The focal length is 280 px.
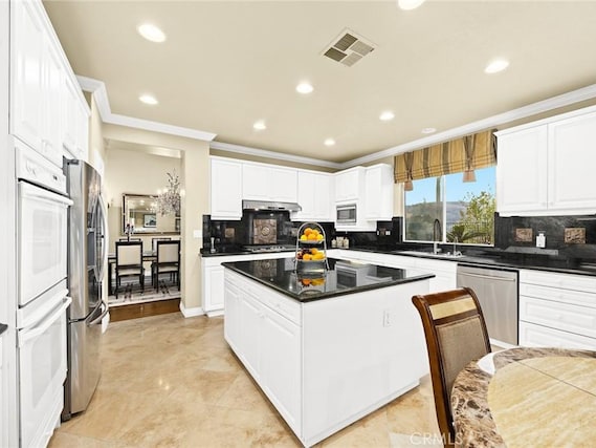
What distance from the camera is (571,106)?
2770 millimetres

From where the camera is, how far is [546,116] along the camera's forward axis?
294cm

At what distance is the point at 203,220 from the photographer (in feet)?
14.0

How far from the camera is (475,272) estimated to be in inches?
119

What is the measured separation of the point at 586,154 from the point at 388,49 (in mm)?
2101

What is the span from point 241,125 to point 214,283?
221cm

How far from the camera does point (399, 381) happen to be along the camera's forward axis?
2.00 metres

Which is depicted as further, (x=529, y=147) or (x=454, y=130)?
(x=454, y=130)

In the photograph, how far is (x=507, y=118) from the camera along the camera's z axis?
324 centimetres

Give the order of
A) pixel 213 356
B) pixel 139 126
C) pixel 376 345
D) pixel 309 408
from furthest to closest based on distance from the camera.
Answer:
1. pixel 139 126
2. pixel 213 356
3. pixel 376 345
4. pixel 309 408

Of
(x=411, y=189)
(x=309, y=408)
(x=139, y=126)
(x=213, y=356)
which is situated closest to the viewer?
(x=309, y=408)

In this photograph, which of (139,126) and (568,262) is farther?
(139,126)

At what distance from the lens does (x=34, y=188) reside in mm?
1329

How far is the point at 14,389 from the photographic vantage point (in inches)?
48.8

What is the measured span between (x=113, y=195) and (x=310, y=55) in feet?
20.8

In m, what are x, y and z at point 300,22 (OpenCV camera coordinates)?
(0.02, -1.33, 1.87)

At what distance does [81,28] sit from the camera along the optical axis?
79.4 inches

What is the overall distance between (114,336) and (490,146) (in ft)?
16.5

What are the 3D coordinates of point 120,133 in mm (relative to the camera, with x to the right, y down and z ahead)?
(-2227, -1140, 3702)

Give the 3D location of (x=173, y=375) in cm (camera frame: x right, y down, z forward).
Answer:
(-106, 129, 247)

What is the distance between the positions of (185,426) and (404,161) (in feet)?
14.5

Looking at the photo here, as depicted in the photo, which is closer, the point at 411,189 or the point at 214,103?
the point at 214,103

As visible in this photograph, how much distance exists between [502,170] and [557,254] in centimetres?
105
